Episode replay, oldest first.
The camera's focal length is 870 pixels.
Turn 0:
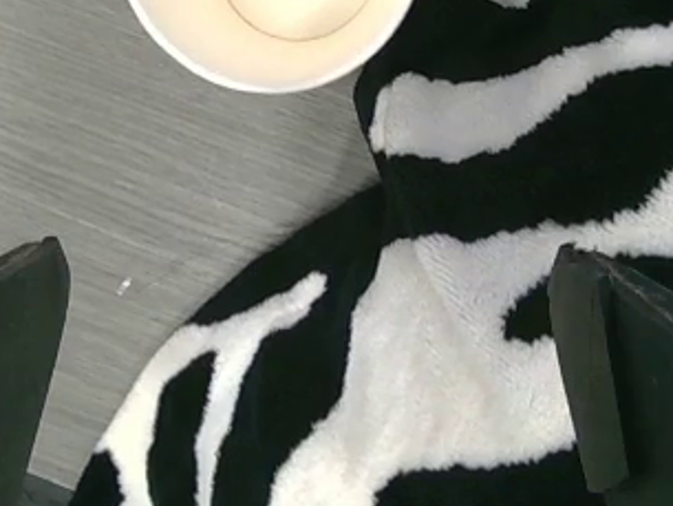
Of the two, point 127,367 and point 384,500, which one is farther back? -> point 127,367
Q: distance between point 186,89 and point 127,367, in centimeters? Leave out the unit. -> 12.1
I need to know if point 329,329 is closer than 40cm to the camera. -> Yes.
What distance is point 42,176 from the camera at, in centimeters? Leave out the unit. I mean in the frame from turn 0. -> 35.0
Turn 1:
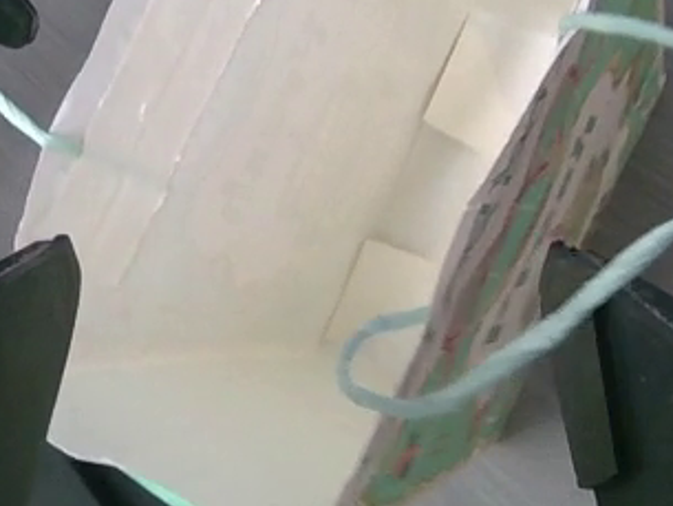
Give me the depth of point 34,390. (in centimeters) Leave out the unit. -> 13.3
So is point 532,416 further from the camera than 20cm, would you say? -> Yes.
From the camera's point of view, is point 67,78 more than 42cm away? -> Yes.
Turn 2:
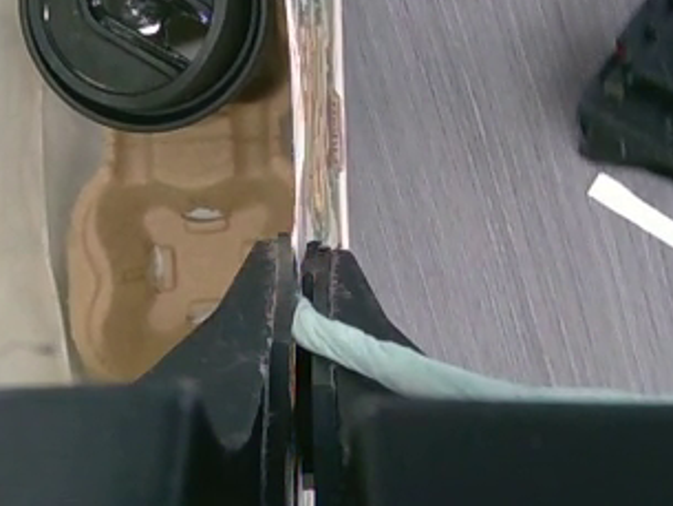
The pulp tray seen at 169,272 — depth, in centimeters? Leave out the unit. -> 35.8
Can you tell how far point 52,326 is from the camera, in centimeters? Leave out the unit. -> 34.8
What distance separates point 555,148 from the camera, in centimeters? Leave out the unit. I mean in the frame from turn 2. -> 45.9
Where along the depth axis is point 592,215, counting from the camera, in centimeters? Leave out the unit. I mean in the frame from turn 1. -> 41.8
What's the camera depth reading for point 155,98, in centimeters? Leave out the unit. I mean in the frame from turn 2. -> 28.9
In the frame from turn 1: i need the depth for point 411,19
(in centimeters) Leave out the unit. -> 41.3
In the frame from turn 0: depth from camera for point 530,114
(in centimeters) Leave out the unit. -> 22.6
